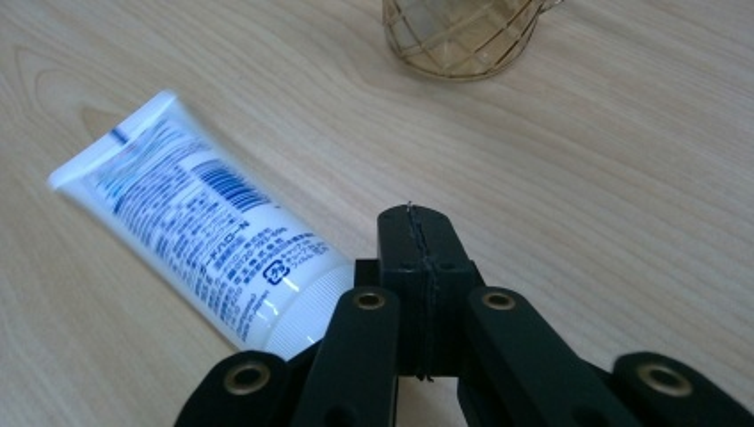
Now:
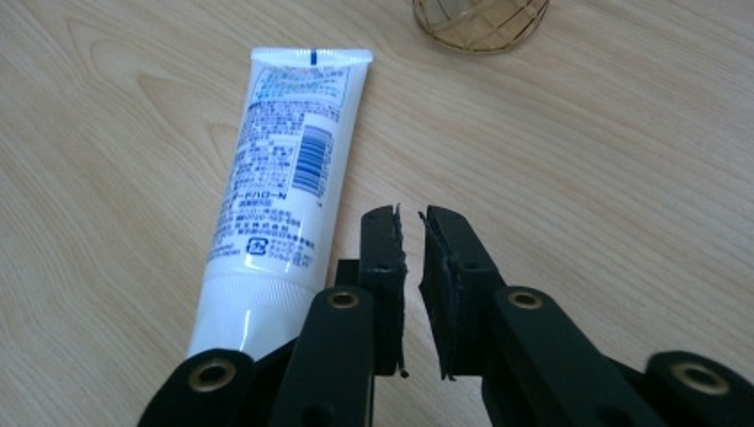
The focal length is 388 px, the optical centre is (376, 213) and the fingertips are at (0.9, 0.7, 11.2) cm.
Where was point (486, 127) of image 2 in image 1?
[461, 166]
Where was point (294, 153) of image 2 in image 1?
[210, 194]
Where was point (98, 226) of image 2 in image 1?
[16, 285]
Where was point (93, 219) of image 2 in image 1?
[11, 276]
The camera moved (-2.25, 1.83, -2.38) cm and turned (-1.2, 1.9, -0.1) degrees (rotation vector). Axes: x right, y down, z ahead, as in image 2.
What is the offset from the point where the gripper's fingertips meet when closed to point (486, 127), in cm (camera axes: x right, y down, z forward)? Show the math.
Same point in image 1: (461, 166)
Lens distortion: small
With the camera's turn undone = (461, 166) rotated by (1.2, -1.9, 0.1) degrees = (448, 158)
Disparity in x = 448 - 486 = -38 px
Pixels from centre = 448 - 376 = 72 px
Depth = (focal length × move right - pixels from centre × move ahead) / disparity = (388 × (-2.25) - 72 × (-2.38)) / (-38) = (-873 - (-171.36)) / (-38) = -701.64 / (-38) = 18.5 cm
Right of the camera = (x - centre x) × depth / focal length = (486 - 376) × 18.5 / 388 = 5.2 cm
Down from the camera = (y - centre y) × depth / focal length = (127 - 213) × 18.5 / 388 = -4.1 cm
From the fingertips = (right, down, depth) - fingertips = (5.2, -4.1, 18.5) - (0.9, 0.7, 11.2) = (4.3, -4.8, 7.3) cm
Would the fingertips close on that exact spot? no
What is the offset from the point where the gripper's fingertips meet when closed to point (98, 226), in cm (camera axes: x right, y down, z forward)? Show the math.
Same point in image 1: (16, 285)
Lens distortion: small
With the camera's turn undone = (16, 285) rotated by (1.2, -1.9, 0.1) degrees = (-7, 278)
Disparity in x = -7 - 98 = -105 px
Pixels from centre = -7 - 376 = -383 px
Depth = (focal length × move right - pixels from centre × move ahead) / disparity = (388 × (-2.25) - (-383) × (-2.38)) / (-105) = (-873 - 911.54) / (-105) = -1784.54 / (-105) = 17.0 cm
Right of the camera = (x - centre x) × depth / focal length = (98 - 376) × 17.0 / 388 = -12.2 cm
Down from the camera = (y - centre y) × depth / focal length = (226 - 213) × 17.0 / 388 = 0.6 cm
From the fingertips = (right, down, depth) - fingertips = (-12.2, 0.6, 17.0) - (0.9, 0.7, 11.2) = (-13.1, -0.1, 5.8) cm
Would the fingertips close on that exact spot? no
